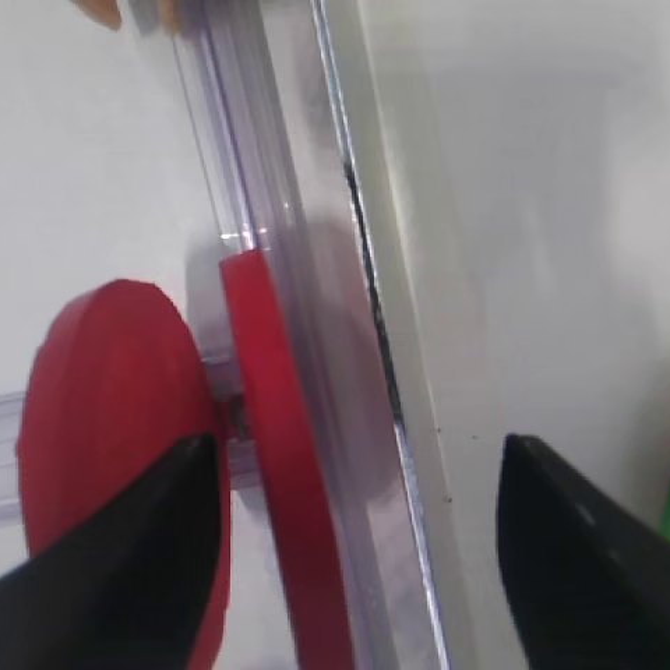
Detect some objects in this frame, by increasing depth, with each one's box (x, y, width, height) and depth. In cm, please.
red plastic disc: [222, 250, 133, 420], 9.9 cm
red plastic disc: [17, 281, 213, 388], 11.9 cm

